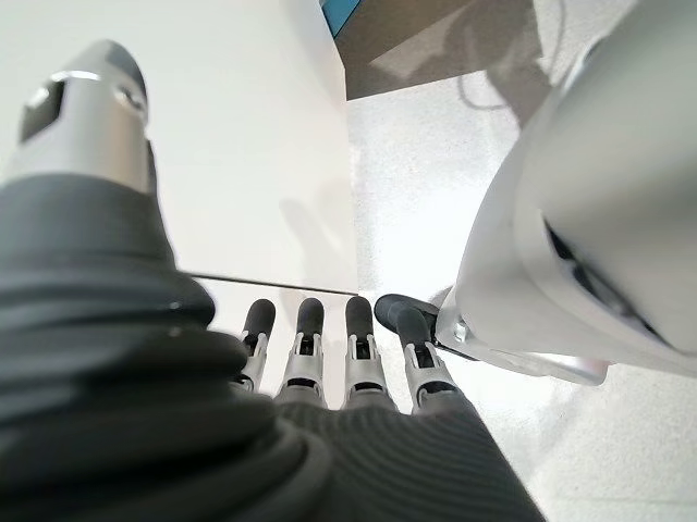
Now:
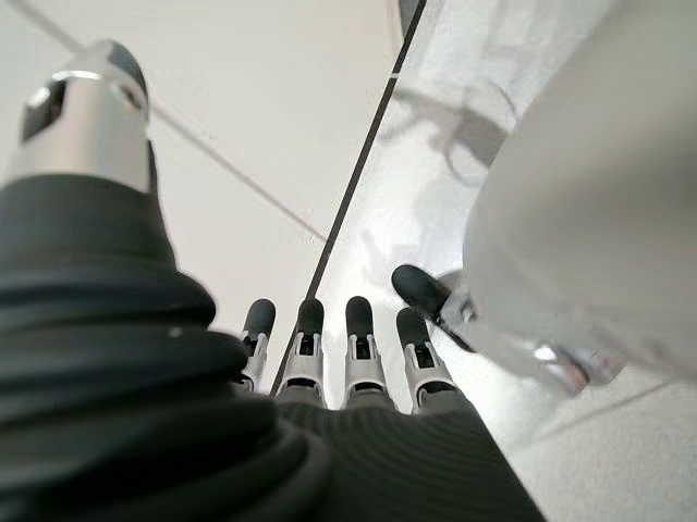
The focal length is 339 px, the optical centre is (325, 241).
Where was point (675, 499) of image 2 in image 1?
out of view
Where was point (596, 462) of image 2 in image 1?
out of view
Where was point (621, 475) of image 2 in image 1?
out of view
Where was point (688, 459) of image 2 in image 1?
out of view
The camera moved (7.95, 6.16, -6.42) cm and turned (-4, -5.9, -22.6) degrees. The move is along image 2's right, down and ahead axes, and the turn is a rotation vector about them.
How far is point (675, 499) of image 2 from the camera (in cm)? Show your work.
Same point in image 1: out of view, so can't triangulate
Depth ≈ 45.0 cm
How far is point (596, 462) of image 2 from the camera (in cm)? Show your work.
Same point in image 1: out of view, so can't triangulate
Depth ≈ 48.4 cm
